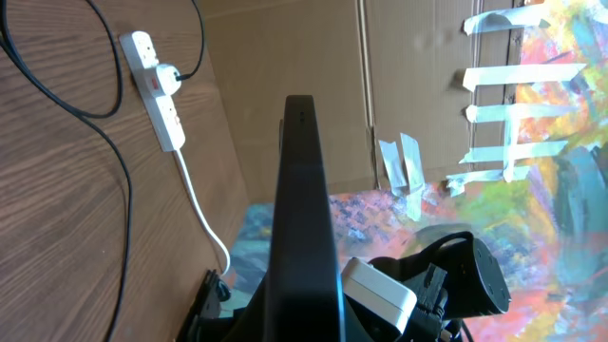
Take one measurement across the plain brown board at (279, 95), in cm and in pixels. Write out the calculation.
Actual span ≈ 41.8 cm
Opposite edges: (223, 102), (362, 86)
Span in pixels = √((362 - 223)² + (102 - 86)²) = 140 px
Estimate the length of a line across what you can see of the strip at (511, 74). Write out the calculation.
Actual span ≈ 33.2 cm
Opposite edges: (464, 80), (584, 67)
Span in pixels = √((584 - 464)² + (80 - 67)²) = 121 px
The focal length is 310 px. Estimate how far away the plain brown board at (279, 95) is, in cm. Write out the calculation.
Distance from the camera = focal length · actual span / span in pixels = 310 · 41.8 / 140 = 92.6 cm
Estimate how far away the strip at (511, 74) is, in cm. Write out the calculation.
Distance from the camera = focal length · actual span / span in pixels = 310 · 33.2 / 121 = 85.1 cm
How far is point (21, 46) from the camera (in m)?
0.328
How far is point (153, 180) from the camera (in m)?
0.532
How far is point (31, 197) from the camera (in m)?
0.316
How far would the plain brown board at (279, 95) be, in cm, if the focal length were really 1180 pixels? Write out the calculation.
Distance from the camera = focal length · actual span / span in pixels = 1180 · 41.8 / 140 = 352.3 cm
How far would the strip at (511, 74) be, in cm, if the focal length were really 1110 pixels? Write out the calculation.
Distance from the camera = focal length · actual span / span in pixels = 1110 · 33.2 / 121 = 304.6 cm
